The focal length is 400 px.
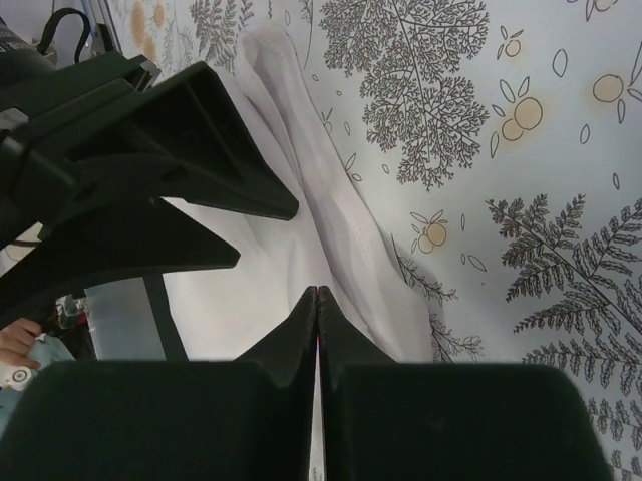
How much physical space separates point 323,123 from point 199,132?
0.080 m

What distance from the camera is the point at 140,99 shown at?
0.416 ft

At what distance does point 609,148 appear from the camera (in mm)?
125

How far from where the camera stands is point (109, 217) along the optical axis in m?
0.185

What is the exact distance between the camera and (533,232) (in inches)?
5.74

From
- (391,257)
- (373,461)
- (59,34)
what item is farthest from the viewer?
(59,34)

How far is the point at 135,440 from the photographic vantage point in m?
0.030

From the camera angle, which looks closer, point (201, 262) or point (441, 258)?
point (441, 258)

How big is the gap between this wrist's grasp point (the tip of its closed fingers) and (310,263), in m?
0.061

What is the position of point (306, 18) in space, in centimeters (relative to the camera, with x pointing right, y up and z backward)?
(-0.8, 12.5, -21.6)

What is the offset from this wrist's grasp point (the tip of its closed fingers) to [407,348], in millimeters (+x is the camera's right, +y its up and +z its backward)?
(43, -31, -40)

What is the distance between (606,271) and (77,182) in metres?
0.162

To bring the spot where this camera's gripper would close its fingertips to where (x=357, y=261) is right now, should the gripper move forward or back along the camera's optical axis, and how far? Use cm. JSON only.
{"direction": "forward", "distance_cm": 6.3}

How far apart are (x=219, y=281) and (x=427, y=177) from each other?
0.154 m

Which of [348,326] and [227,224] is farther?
[227,224]

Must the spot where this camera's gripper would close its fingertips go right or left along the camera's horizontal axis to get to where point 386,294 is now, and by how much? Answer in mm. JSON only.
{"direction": "right", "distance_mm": 34}

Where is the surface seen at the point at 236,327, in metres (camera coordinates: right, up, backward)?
(-0.055, -0.054, -0.256)

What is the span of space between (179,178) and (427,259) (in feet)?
0.368

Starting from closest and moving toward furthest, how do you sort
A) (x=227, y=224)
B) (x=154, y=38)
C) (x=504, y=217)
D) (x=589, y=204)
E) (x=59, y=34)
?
(x=589, y=204)
(x=504, y=217)
(x=227, y=224)
(x=154, y=38)
(x=59, y=34)

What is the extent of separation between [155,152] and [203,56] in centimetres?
21.7

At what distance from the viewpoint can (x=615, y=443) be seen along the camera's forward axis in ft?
0.445

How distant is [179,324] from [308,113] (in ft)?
0.573

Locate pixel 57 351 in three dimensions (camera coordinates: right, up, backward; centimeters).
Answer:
(-64.2, -25.9, -94.9)

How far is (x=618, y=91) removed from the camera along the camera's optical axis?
12.1 centimetres

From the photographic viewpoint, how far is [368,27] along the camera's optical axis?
0.186m

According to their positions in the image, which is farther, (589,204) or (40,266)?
(40,266)

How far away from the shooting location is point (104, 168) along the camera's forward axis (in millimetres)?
104
